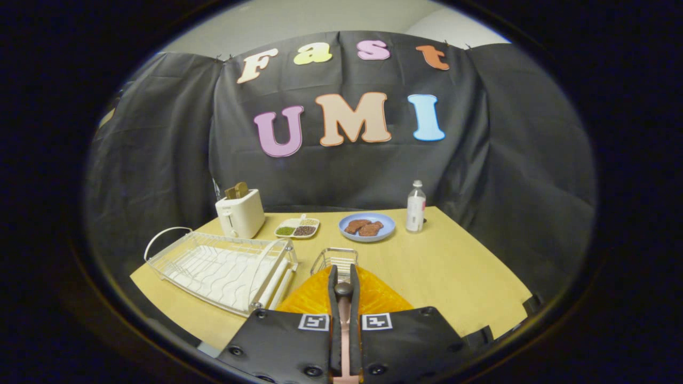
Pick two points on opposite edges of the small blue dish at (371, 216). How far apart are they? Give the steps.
Actual size ≈ 20.7 cm
Edges: (339, 227), (395, 227)
Size in pixels = 395 - 339 = 56 px
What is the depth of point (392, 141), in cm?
79.8
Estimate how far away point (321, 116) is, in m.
0.797
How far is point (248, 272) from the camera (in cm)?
37.0
